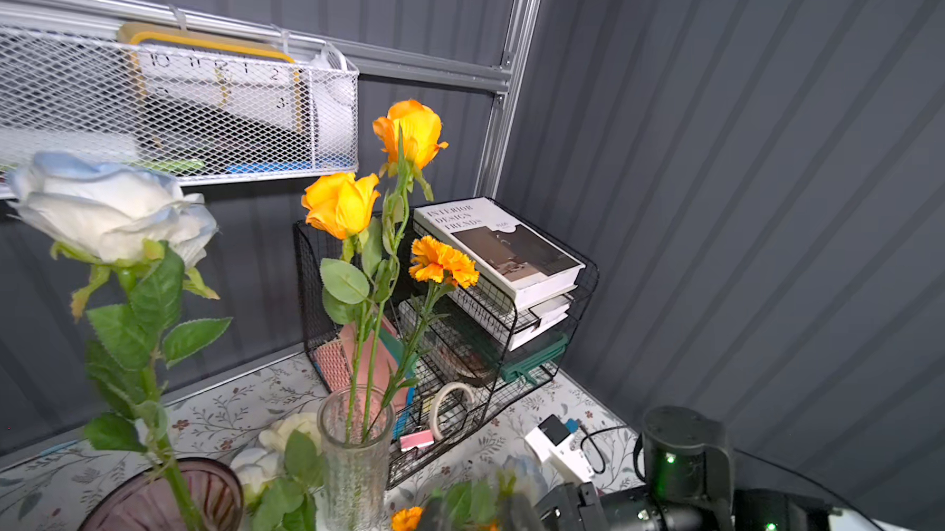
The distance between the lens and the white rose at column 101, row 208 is 0.20 m.
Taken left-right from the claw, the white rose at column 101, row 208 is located 0.21 m left.
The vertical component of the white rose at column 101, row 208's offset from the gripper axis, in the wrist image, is 0.05 m up.
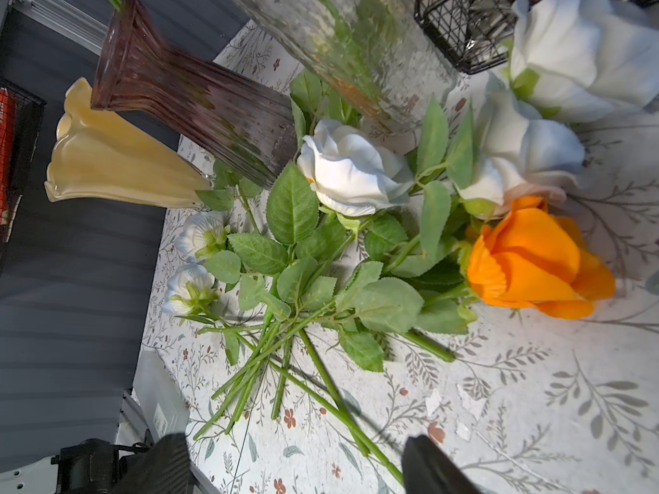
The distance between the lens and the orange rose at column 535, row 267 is 0.15 m.
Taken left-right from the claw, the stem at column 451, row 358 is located 0.10 m right.
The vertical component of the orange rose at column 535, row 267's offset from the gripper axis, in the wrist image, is 0.02 m up.
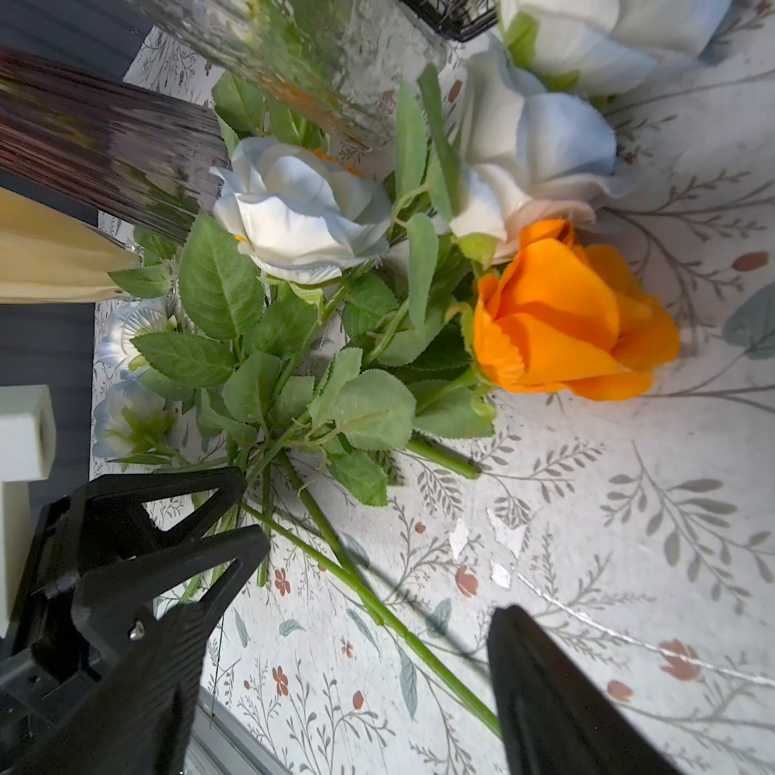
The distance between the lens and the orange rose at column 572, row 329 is 0.13 m.
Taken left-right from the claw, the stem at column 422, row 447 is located 0.04 m right.
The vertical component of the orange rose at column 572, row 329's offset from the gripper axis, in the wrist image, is 0.04 m up.
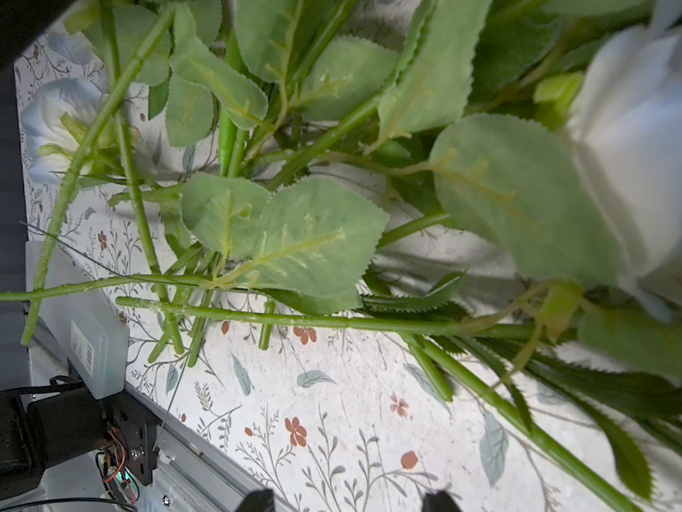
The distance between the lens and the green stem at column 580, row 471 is 0.14 m.
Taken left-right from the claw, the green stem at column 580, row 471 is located 0.08 m right.
